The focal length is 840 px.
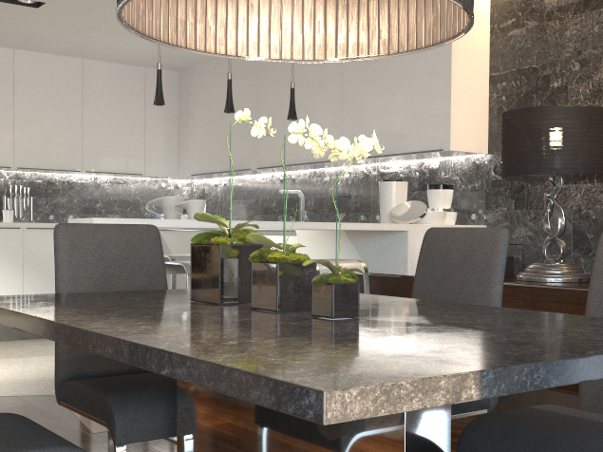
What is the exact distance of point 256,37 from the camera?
208cm

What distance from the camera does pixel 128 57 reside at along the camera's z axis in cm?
762

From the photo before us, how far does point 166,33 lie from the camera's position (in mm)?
2052

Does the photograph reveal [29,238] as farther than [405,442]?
Yes

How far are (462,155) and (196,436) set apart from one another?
3820 millimetres

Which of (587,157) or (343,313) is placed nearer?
(343,313)

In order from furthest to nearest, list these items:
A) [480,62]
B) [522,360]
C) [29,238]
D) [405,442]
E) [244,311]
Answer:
[29,238]
[480,62]
[244,311]
[405,442]
[522,360]

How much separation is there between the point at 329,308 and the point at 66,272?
48.2 inches

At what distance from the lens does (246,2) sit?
69.4 inches

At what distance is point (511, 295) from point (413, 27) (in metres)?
2.73

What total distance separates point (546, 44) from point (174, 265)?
2.71m

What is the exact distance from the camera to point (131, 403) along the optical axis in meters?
2.30

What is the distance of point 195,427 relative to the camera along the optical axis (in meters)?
2.15

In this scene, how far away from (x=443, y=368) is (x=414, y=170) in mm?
4959

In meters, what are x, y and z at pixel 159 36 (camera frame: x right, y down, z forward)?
(-0.35, -0.46, 2.08)

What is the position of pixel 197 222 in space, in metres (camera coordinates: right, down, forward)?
(-0.52, -0.02, 4.22)

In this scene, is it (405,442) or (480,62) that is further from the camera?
(480,62)

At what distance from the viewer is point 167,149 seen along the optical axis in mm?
8177

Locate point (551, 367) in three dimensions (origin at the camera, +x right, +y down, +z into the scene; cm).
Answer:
(36, 21, 119)

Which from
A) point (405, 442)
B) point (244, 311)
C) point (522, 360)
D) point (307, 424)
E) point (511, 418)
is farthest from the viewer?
point (511, 418)

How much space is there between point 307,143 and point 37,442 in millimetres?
910

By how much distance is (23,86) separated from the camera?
24.2 ft

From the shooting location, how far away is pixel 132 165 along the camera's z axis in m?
7.96
